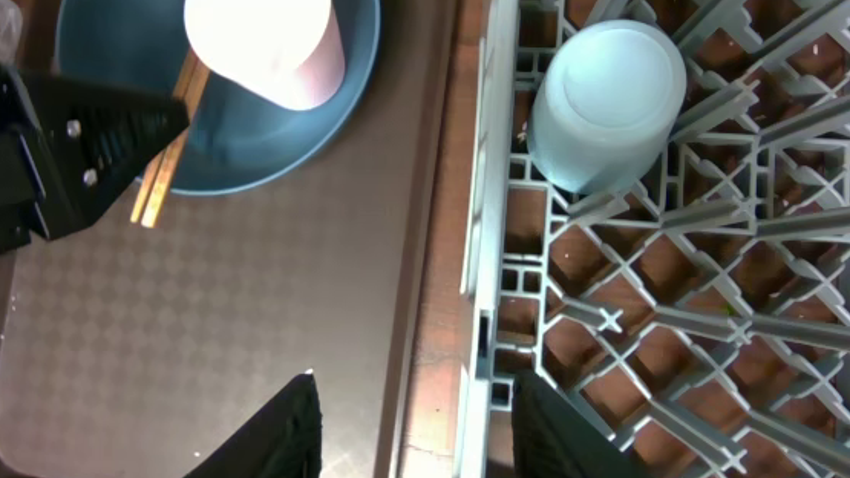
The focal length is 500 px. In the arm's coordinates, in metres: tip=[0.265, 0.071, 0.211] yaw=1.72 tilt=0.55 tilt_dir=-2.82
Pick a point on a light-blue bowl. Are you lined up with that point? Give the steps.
Light-blue bowl: at (121, 45)
Going straight down, the gripper lands at: (443, 327)
Gap right in the image: about -0.216 m
Gap up in the image: about 0.186 m
Image right, in the arm's axes = (cos(yaw), sin(yaw)) = (cos(1.72), sin(1.72)) = (-0.149, 0.989)
Image up, in the arm's axes = (-sin(yaw), cos(yaw)) = (-0.989, -0.149)
Move = gap right * image right + gap up * image up = -0.216 * (-0.149, 0.989) + 0.186 * (-0.989, -0.149) = (-0.152, -0.241) m
Goal = tip + move = (0.265, 0.071) + (-0.152, -0.241) = (0.113, -0.170) m
Length of the move = sqrt((-0.152)^2 + (-0.241)^2) = 0.285 m
Lined up (within 0.02 m)? 0.285 >= 0.02, so no
